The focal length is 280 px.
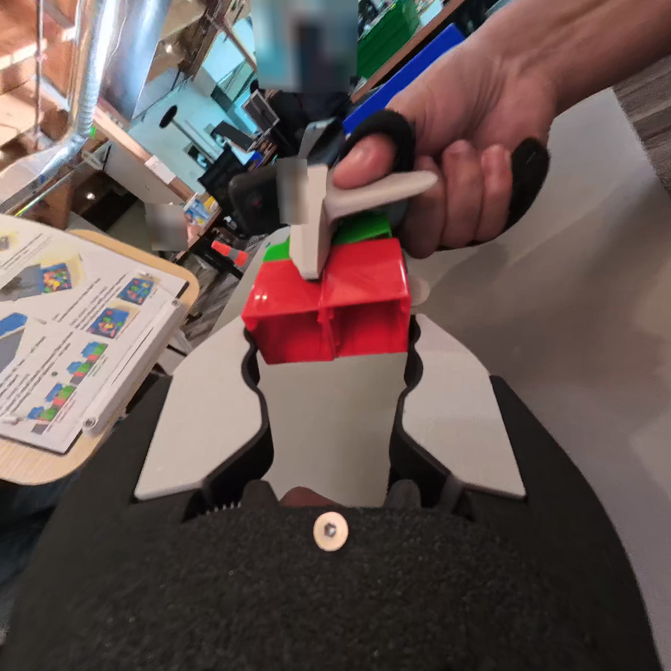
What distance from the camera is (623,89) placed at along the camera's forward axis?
121.9 cm

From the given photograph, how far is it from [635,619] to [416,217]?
157 millimetres

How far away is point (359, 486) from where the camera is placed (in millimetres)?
211

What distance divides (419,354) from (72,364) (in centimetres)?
47.1

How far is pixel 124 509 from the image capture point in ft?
0.182

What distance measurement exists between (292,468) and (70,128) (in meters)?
6.596

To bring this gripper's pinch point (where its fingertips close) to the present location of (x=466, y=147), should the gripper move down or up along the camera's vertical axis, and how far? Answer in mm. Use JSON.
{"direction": "up", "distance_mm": 90}

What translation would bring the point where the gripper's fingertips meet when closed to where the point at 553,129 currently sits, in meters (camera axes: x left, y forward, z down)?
(-0.223, 0.143, -0.201)

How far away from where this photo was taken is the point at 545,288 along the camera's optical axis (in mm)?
200

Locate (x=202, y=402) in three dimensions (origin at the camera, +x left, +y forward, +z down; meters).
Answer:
(0.037, 0.079, 0.019)

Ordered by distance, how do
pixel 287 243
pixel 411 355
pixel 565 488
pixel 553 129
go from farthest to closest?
1. pixel 553 129
2. pixel 287 243
3. pixel 411 355
4. pixel 565 488

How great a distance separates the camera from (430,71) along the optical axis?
14.6 centimetres

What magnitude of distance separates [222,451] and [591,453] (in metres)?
0.172

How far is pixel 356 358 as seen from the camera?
0.293m

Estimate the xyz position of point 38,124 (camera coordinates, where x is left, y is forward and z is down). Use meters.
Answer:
(4.212, 3.998, -2.996)

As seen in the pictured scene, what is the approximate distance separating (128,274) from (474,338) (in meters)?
0.506

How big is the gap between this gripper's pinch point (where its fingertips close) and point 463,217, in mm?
91

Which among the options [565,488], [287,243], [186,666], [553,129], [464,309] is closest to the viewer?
[186,666]

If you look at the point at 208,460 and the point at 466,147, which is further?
the point at 466,147

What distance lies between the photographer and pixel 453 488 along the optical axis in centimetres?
6.1

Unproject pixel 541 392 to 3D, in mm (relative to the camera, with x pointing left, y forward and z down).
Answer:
(-122, 167, 34)

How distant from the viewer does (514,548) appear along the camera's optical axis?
0.165 feet

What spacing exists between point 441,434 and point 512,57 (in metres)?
0.199

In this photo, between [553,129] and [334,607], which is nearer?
[334,607]

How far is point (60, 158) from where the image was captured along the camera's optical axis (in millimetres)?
4364

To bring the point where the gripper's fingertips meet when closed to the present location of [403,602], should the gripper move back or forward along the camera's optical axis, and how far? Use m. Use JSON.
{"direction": "back", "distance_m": 0.102}

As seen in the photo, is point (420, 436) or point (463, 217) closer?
point (420, 436)
